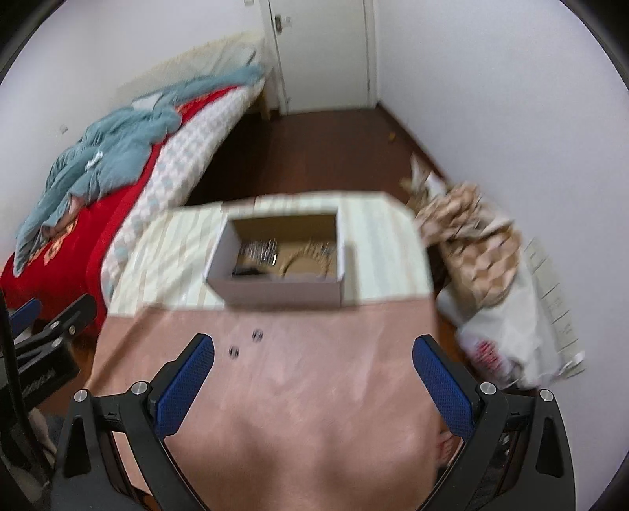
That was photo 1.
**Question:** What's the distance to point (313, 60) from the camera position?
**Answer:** 155.7 cm

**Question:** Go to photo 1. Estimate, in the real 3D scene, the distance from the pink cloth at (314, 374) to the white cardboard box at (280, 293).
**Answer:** 11.3 cm

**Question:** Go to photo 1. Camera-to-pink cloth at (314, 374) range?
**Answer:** 28.2 cm

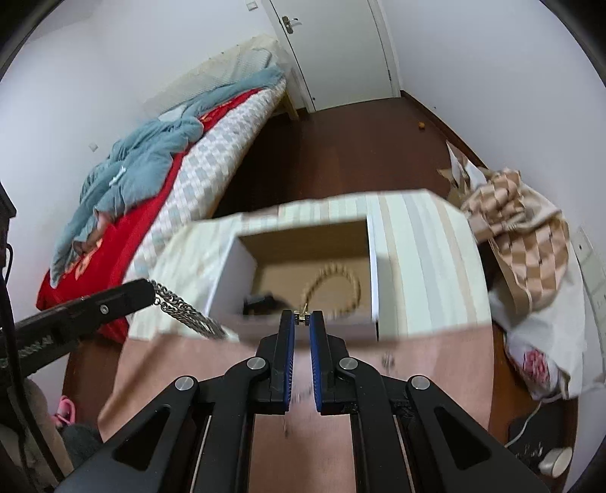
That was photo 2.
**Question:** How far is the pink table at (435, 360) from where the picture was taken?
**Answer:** 19.8 cm

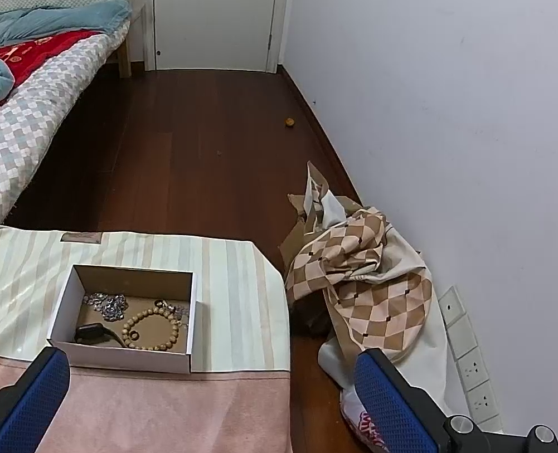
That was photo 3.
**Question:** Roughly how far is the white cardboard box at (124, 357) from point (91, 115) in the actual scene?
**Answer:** 169.5 cm

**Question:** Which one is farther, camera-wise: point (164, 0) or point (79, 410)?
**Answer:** point (164, 0)

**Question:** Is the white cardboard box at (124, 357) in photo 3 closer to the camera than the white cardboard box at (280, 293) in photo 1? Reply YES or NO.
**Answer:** NO

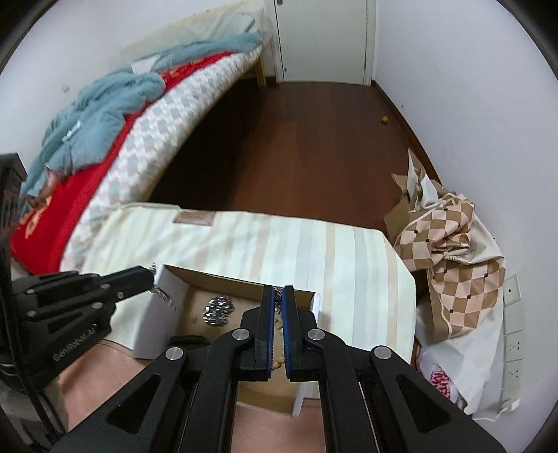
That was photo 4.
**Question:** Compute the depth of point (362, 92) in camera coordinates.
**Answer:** 150.9 cm

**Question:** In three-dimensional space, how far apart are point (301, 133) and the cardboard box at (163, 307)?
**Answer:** 122.4 cm

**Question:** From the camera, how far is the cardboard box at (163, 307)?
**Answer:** 22.4 cm

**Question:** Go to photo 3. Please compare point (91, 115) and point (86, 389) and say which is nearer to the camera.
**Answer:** point (86, 389)

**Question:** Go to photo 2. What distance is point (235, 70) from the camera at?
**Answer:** 149.3 cm

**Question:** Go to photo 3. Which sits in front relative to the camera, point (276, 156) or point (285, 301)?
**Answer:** point (285, 301)

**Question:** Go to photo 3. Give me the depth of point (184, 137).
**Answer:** 158.0 cm

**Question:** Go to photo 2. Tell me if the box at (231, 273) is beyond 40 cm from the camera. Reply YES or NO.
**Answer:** NO

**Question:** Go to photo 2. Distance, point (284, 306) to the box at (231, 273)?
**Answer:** 7.8 cm

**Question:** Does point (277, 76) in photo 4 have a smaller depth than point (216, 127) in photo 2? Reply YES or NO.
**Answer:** NO

